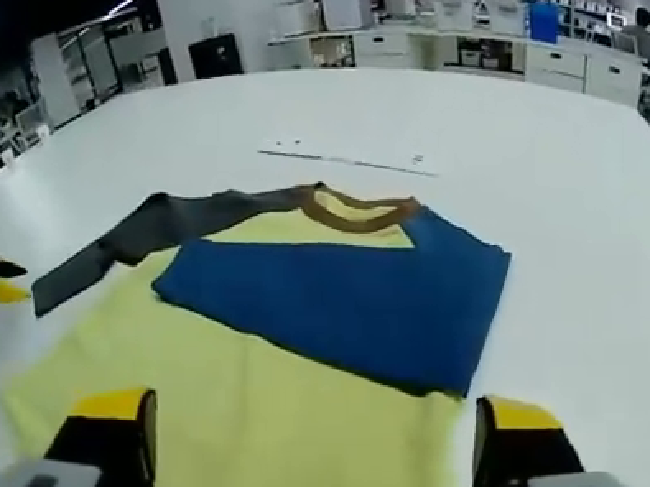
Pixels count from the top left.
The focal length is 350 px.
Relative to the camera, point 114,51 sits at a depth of 4.37 metres.
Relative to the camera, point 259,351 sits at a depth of 0.24 metres.
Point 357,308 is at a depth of 0.26 metres.
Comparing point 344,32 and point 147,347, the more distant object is point 344,32.
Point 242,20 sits 2.44 metres from the camera.
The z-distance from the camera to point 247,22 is 2.48 metres.
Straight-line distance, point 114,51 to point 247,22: 3.68 metres.
